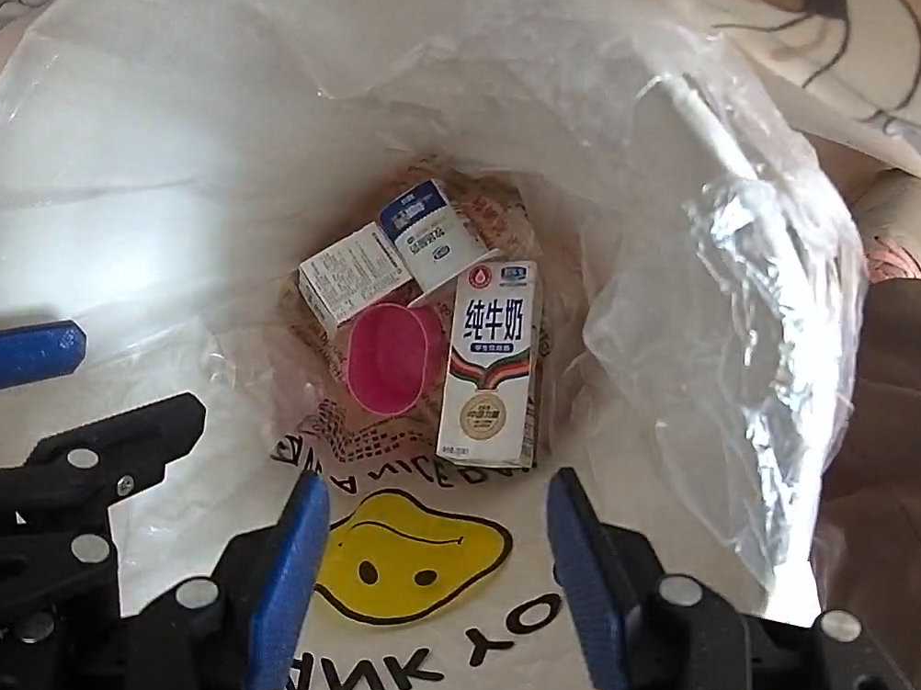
Input: real length of the small white box?
A. 509 mm
B. 66 mm
C. 130 mm
D. 258 mm
Output: B. 66 mm
Input: Looking at this photo, what's the depth of the tall milk carton?
A. 533 mm
B. 1461 mm
C. 322 mm
D. 883 mm
Output: C. 322 mm
Input: For my lab report, what is the width of the small white box?
A. 26 mm
B. 46 mm
C. 15 mm
Output: B. 46 mm
Input: the pink cup how wide
A. 107 mm
B. 65 mm
C. 289 mm
D. 175 mm
Output: B. 65 mm
Input: what depth is the small white box at
A. 585 mm
B. 346 mm
Output: B. 346 mm
